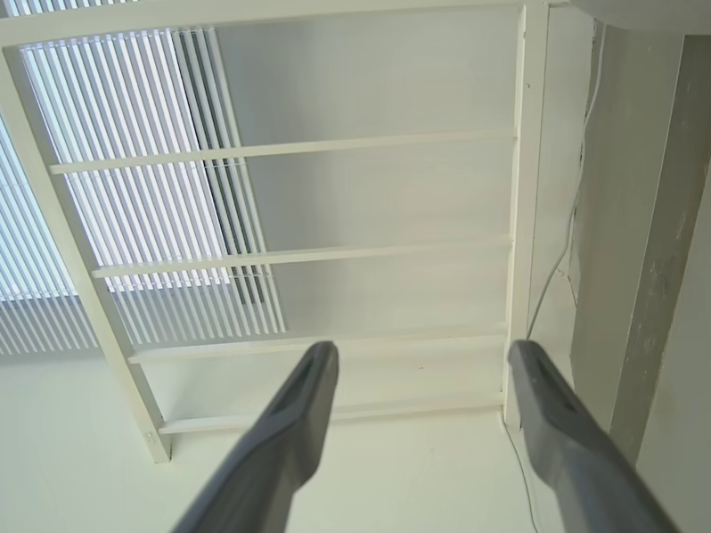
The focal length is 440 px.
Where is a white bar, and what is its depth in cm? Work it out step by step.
Location: (494, 241)
Edge pixels: (92, 272), (511, 239)
Size in pixels = √((511 - 92)² + (272 - 239)²) = 420 px
Actual size ≈ 85.7 cm
Depth = focal length × actual size / size in pixels = 440 × 85.7 / 420 = 89.8 cm
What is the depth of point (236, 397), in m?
1.147
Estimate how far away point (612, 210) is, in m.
0.813
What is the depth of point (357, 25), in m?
0.871
